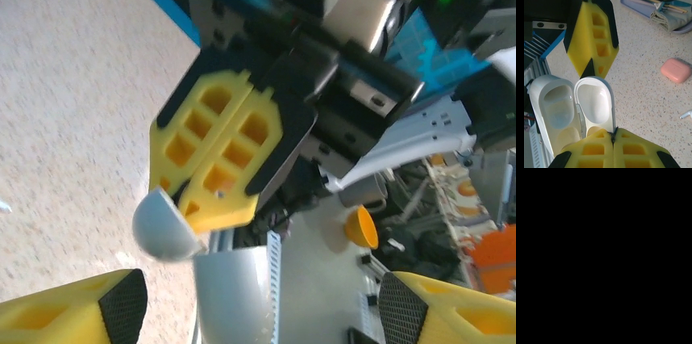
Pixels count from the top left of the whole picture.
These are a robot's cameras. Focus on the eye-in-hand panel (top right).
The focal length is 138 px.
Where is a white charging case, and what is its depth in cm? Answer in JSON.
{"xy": [593, 101], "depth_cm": 9.1}
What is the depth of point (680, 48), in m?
0.32
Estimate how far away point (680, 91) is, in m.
0.29
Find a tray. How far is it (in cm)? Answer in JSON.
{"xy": [639, 8], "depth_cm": 44.1}
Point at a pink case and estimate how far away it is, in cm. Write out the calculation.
Pixel: (675, 69)
Endpoints: (664, 63), (689, 76)
Span in the image = sqrt((689 - 664)^2 + (76 - 63)^2) = 28 px
Real span ≈ 5.9 cm
Depth = focal length * real span / span in the image = 138 * 5.9 / 28 = 29.1 cm
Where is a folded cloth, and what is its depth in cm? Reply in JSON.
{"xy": [667, 16], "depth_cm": 32.9}
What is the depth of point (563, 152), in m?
0.06
